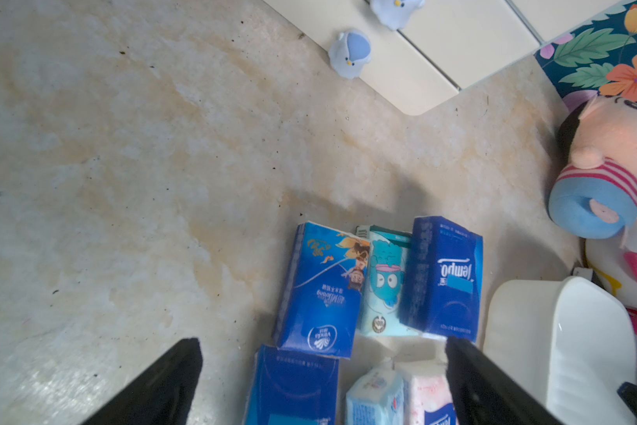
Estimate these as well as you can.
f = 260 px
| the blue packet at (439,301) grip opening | 2in |
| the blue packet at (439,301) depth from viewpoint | 7in |
